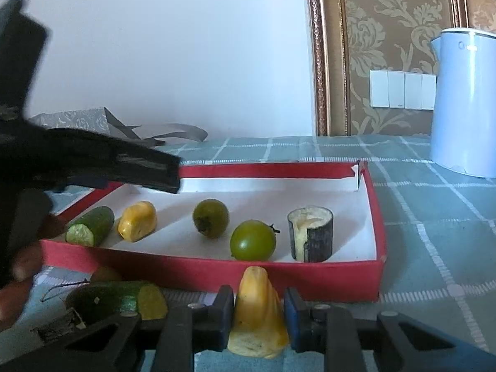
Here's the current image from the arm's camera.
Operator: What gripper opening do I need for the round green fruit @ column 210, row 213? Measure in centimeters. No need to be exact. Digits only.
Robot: 3
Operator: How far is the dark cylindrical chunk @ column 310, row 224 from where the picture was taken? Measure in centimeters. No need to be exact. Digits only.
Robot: 23
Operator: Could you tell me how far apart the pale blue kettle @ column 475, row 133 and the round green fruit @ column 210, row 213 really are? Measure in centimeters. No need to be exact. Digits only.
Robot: 41
